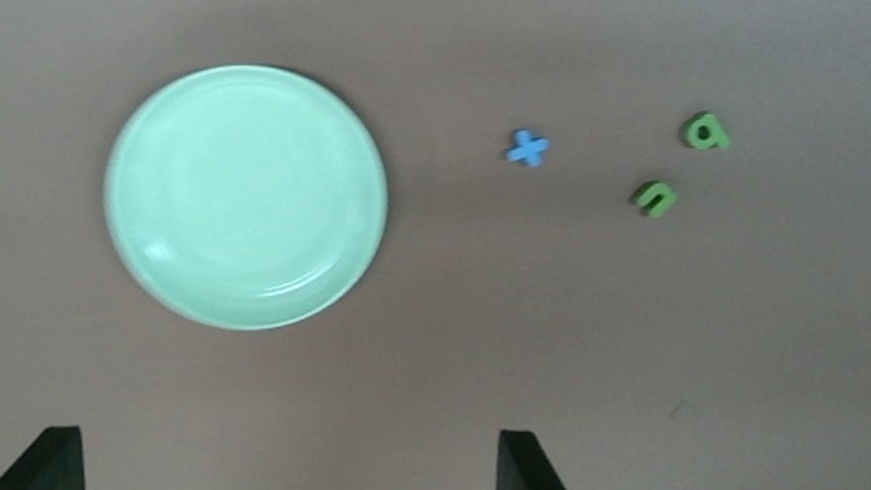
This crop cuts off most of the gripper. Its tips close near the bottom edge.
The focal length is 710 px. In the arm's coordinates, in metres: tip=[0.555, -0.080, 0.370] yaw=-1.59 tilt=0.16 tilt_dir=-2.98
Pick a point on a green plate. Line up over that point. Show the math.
Green plate: at (245, 196)
Where the gripper would land: (305, 166)
Offset right in the image ≈ -0.046 m
Offset up in the image ≈ -0.023 m
Image right, in the arm's axes = (cos(yaw), sin(yaw)) = (cos(-1.59), sin(-1.59)) = (-0.019, -1.000)
Image up, in the arm's axes = (-sin(yaw), cos(yaw)) = (1.000, -0.019)
Move = offset right × image right + offset up × image up = -0.046 × (-0.019, -1.000) + (-0.023) × (1.000, -0.019) = (-0.022, 0.046) m
Goal = tip + move = (0.555, -0.080) + (-0.022, 0.046) = (0.533, -0.034) m
Distance to move = √((-0.022)² + 0.046²) = 0.051 m
Already lined up (within 0.02 m)? 0.051 ≥ 0.02, so no
